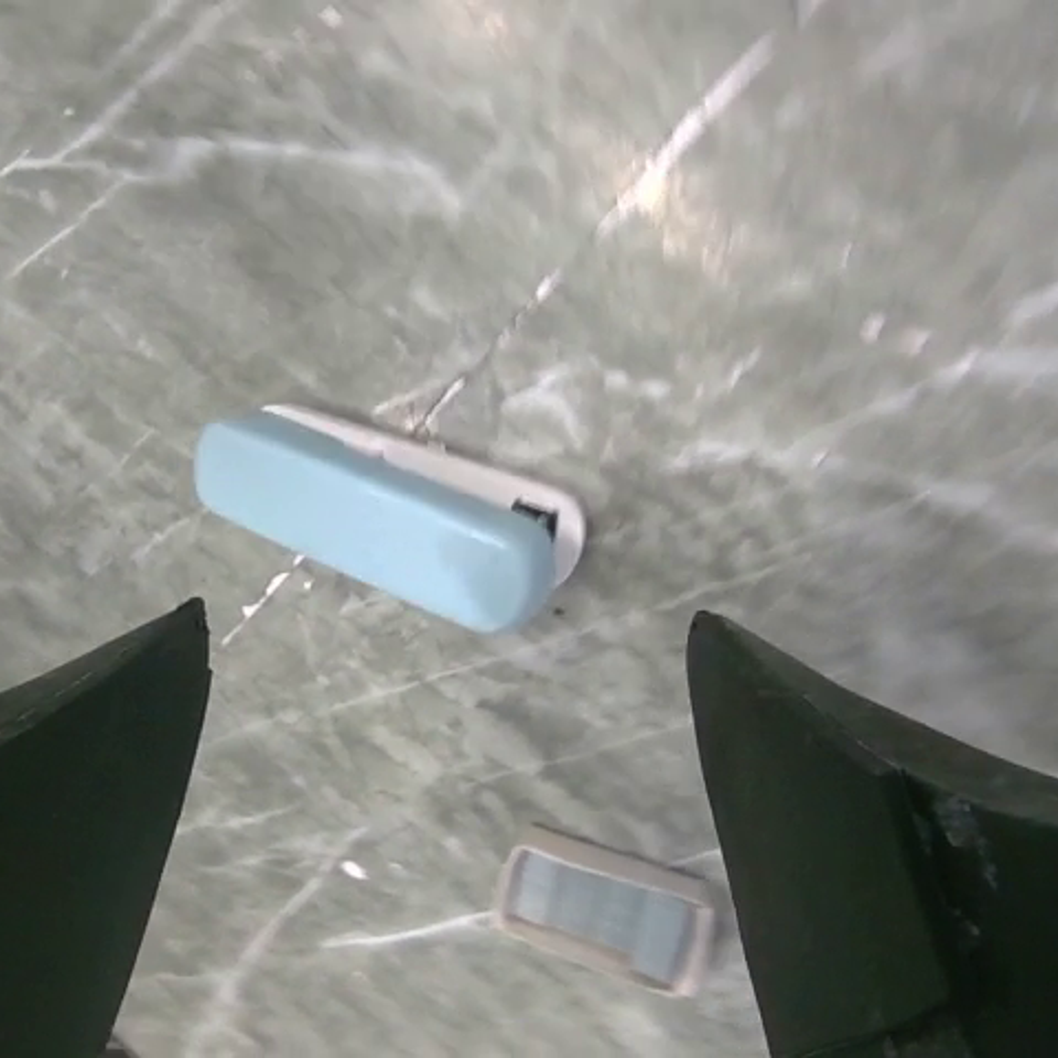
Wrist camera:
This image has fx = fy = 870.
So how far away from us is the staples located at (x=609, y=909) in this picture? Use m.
0.25 m
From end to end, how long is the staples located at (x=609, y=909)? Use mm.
64 mm
